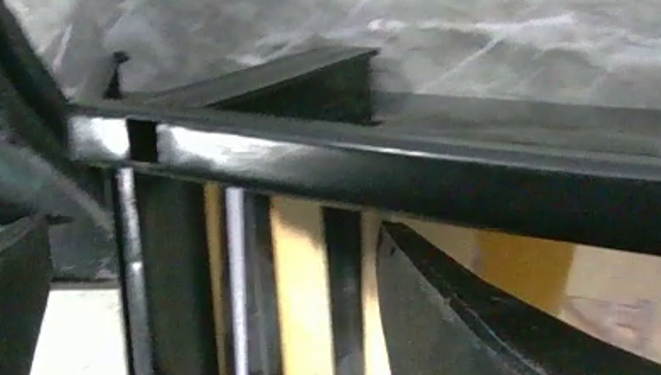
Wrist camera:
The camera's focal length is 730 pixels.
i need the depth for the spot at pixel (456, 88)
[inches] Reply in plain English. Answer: The spot at pixel (456, 88) appears at a camera distance of 6.5 in.
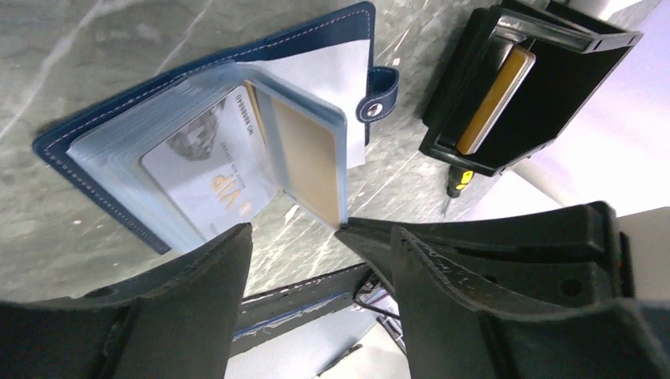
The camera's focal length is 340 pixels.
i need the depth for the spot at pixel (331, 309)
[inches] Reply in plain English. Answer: The spot at pixel (331, 309) appears at a camera distance of 21.9 in.
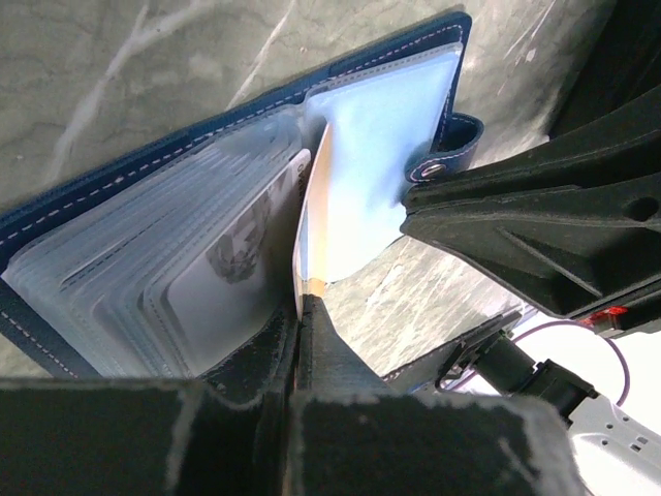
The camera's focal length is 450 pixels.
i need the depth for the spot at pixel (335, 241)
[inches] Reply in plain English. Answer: The spot at pixel (335, 241) appears at a camera distance of 7.0 in.
